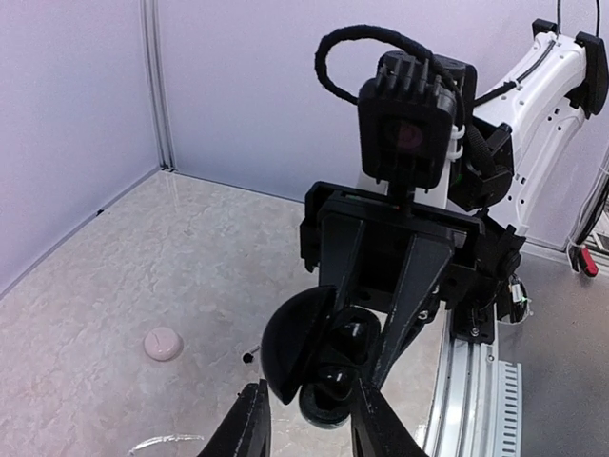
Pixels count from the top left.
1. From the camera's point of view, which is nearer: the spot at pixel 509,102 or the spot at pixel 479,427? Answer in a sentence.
The spot at pixel 509,102 is closest.
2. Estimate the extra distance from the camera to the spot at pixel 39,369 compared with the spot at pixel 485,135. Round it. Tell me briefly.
3 inches.
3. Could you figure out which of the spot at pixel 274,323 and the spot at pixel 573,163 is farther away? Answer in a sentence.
The spot at pixel 573,163 is more distant.
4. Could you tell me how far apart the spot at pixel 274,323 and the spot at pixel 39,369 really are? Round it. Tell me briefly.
Roughly 18 inches in a straight line.
